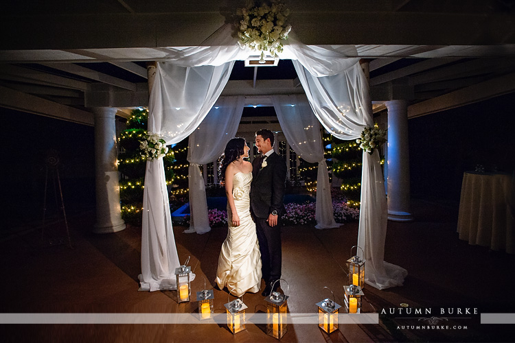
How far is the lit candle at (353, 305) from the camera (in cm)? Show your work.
Endpoints: (353, 297), (353, 313)
True span ≈ 16.0 cm
Span in the image = 313 - 297 = 16 px
Focal length ≈ 250 px
Depth = focal length · true span / span in the image = 250 · 16.0 / 16 = 250.0 cm
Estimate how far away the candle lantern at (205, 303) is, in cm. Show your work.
Endpoints: (204, 289), (208, 319)
True span ≈ 29.6 cm
Span in the image = √((208 - 204)² + (319 - 289)²) = 30 px
Depth = focal length · true span / span in the image = 250 · 29.6 / 30 = 246.7 cm
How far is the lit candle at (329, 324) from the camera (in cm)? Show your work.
Endpoints: (329, 313), (329, 333)
True span ≈ 17.0 cm
Span in the image = 333 - 313 = 20 px
Depth = focal length · true span / span in the image = 250 · 17.0 / 20 = 212.5 cm
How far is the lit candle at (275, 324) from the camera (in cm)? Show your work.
Endpoints: (275, 313), (276, 338)
True span ≈ 21.3 cm
Span in the image = √((276 - 275)² + (338 - 313)²) = 25 px
Depth = focal length · true span / span in the image = 250 · 21.3 / 25 = 213.0 cm
